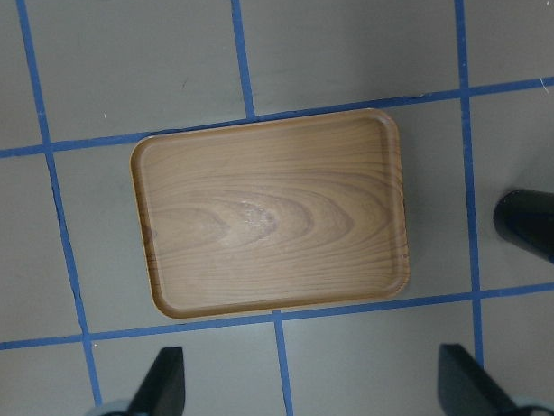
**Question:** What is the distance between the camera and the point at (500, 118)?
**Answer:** 47.2 centimeters

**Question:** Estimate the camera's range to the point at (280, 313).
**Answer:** 51.4 centimeters

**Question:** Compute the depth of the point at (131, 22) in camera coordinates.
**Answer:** 46.2 centimeters

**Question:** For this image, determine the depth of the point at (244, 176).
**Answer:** 48.6 centimeters

